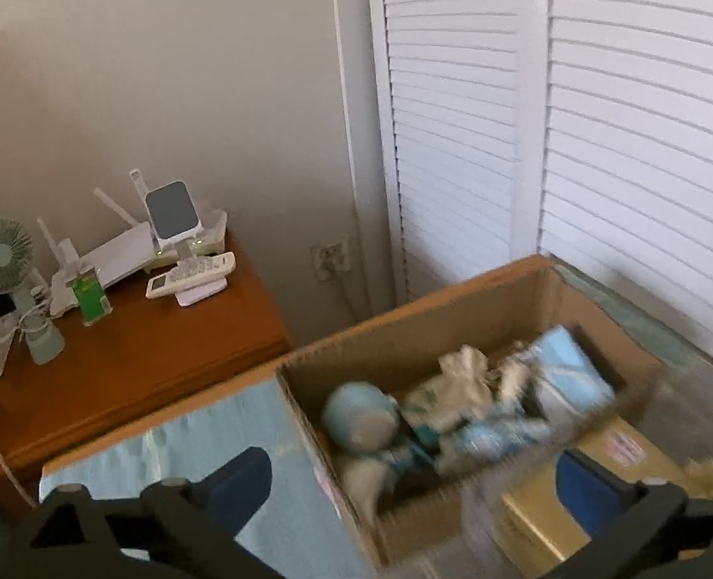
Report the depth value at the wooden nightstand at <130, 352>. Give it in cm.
In camera coordinates, the wooden nightstand at <130, 352> has a depth of 56.3 cm.
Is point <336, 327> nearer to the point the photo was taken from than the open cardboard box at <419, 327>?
no
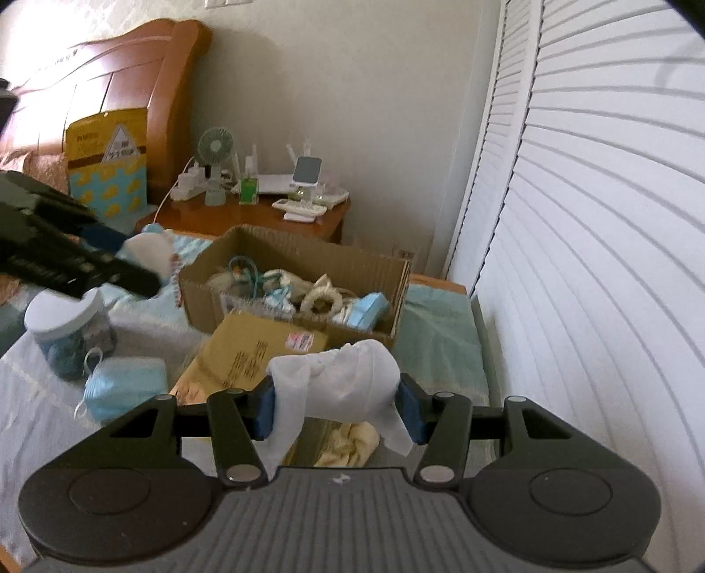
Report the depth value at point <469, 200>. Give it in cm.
In camera coordinates, point <469, 200> has a depth of 82.0 cm.
